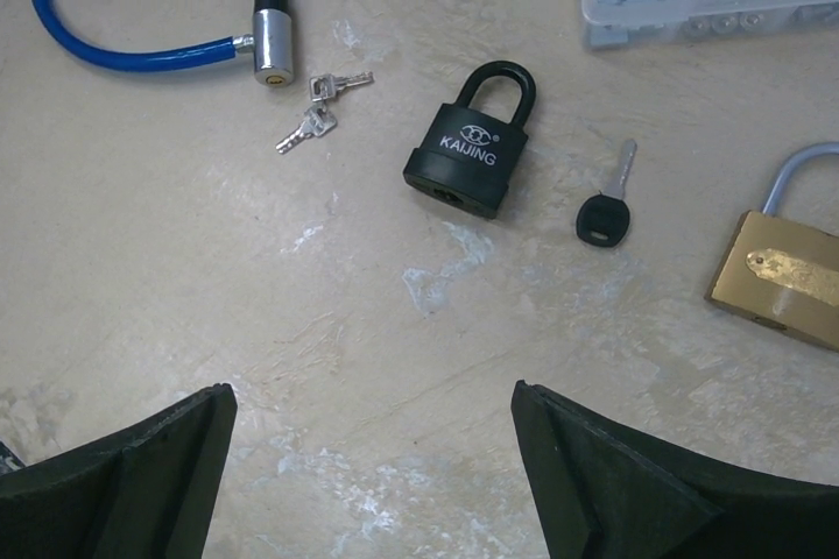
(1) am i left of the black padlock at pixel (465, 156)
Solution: yes
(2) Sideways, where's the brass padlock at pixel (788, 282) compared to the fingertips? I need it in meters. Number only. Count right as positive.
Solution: 0.204
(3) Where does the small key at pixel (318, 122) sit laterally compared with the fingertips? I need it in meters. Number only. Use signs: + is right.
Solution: -0.034
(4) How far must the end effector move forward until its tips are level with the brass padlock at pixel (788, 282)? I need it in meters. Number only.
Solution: 0.096
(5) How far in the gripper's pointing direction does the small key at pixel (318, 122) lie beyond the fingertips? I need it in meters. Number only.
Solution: 0.224
